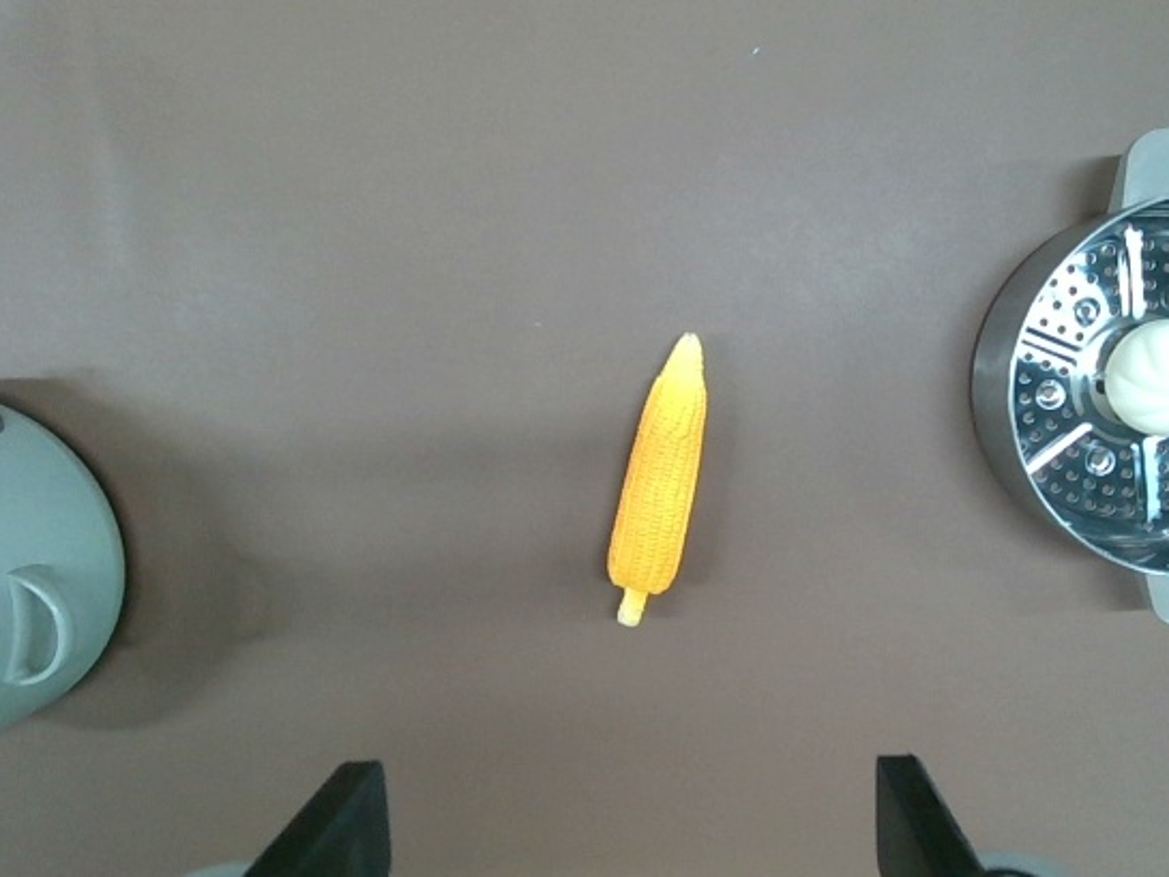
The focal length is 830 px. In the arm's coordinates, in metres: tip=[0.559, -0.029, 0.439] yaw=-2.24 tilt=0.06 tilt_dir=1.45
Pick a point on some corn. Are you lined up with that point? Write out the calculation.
Corn: pixel (663, 466)
Spot straight below the gripper: (701, 460)
Error right in the image ~ -0.025 m
Error up in the image ~ 0.002 m
Image right, in the arm's axes = (cos(yaw), sin(yaw)) = (cos(-2.24), sin(-2.24)) = (-0.620, -0.784)
Image up, in the arm's axes = (-sin(yaw), cos(yaw)) = (0.784, -0.620)
Move = error right * image right + error up * image up = -0.025 * (-0.620, -0.784) + 0.002 * (0.784, -0.620) = (0.017, 0.018) m
Target = tip + move = (0.559, -0.029) + (0.017, 0.018) = (0.576, -0.011) m
Distance to move = sqrt(0.017**2 + 0.018**2) = 0.025 m
Lined up (within 0.02 m)? 0.025 >= 0.02, so no
